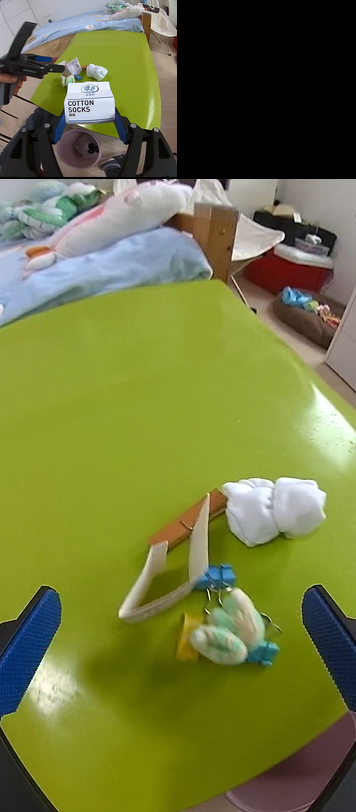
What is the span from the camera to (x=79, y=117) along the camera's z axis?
101 mm

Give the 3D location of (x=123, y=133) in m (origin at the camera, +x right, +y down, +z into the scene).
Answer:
(0.034, 0.045, 0.070)

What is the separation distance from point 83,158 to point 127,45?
2.215 ft

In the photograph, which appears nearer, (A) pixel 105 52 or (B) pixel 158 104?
(B) pixel 158 104

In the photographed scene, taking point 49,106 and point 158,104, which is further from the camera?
point 49,106

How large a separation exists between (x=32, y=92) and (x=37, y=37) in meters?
0.977

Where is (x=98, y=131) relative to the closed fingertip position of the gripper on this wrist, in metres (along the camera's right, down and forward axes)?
(0.021, 0.060, 0.042)

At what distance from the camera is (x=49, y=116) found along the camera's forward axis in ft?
1.311

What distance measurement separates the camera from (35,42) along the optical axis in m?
0.797

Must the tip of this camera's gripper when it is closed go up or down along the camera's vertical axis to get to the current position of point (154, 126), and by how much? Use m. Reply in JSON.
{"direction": "down", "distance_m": 0.058}

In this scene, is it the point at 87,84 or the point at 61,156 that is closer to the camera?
the point at 87,84

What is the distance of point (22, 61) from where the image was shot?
123 mm

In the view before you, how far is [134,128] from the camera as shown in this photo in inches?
2.64

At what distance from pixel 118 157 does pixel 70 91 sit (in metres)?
0.479

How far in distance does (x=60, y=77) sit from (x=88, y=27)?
49.4cm

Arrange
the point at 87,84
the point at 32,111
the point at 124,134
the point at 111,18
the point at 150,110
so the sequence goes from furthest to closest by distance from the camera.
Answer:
1. the point at 32,111
2. the point at 111,18
3. the point at 150,110
4. the point at 87,84
5. the point at 124,134

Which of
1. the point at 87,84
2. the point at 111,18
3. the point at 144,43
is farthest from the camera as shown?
the point at 111,18

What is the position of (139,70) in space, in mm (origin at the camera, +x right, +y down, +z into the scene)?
(168, -59, 237)

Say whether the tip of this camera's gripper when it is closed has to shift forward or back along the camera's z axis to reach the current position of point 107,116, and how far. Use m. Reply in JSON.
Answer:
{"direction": "back", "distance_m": 0.030}

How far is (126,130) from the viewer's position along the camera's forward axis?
0.068 metres

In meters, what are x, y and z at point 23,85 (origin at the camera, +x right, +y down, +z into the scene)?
(-1.067, -0.052, 1.081)

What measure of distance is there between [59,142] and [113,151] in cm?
34.3

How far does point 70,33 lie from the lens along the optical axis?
1.942 ft

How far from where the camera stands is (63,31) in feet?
2.036

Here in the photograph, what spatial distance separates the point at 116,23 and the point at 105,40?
0.760 feet

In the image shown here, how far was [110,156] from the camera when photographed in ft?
1.277

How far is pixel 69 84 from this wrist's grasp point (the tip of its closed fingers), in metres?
0.053
